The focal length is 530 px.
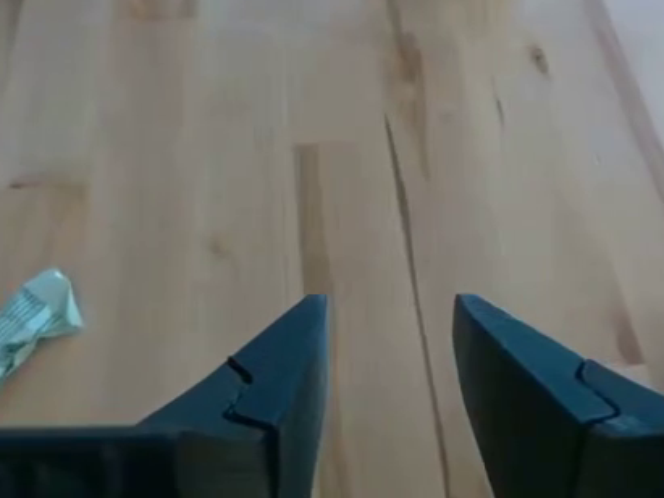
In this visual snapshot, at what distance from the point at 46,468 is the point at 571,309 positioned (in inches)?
8.26

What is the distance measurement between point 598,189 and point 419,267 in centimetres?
9.3

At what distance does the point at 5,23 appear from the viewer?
0.26 m

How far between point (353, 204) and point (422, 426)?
93 millimetres

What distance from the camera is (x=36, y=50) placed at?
0.25 meters

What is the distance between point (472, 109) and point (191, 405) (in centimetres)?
21.9

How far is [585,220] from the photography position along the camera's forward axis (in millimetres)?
226

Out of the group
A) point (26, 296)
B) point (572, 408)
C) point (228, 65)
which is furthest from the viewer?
point (228, 65)

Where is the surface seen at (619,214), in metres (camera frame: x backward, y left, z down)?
(-0.227, -0.128, -0.015)

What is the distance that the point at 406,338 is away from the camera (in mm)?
204

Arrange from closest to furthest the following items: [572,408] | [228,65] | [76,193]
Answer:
[572,408] < [76,193] < [228,65]

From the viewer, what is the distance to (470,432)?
19.1 cm

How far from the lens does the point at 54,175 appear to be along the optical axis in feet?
0.75

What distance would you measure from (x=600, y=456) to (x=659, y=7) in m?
0.31

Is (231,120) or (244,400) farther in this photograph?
(231,120)

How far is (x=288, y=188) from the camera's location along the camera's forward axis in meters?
0.23

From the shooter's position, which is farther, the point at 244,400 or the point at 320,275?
the point at 320,275

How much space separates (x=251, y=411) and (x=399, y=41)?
24.0 centimetres

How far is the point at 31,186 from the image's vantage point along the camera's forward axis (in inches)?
8.89

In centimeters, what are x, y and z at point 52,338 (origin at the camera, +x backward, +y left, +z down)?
(-20.1, 10.4, 3.3)

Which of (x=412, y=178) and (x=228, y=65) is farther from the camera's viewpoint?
(x=228, y=65)

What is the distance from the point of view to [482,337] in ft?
0.29

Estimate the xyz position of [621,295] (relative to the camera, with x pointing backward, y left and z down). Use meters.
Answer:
(-0.213, -0.120, 0.019)
